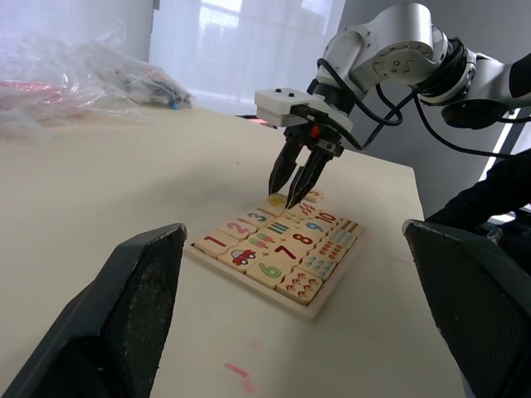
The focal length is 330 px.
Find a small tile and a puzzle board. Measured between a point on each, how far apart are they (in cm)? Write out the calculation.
Small tile: at (268, 271), depth ~ 27.1 cm
Puzzle board: at (292, 254), depth ~ 30.1 cm
Offset across the image ~ 2.4 cm
Depth offset = 30.1 - 27.1 = 3.0 cm
Distance = sqrt(offset across the image**2 + depth offset**2) = sqrt(2.4**2 + 3.0**2) = 3.8 cm
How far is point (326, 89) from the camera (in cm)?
35.7
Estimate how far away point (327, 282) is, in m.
0.277
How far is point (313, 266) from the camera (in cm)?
29.1
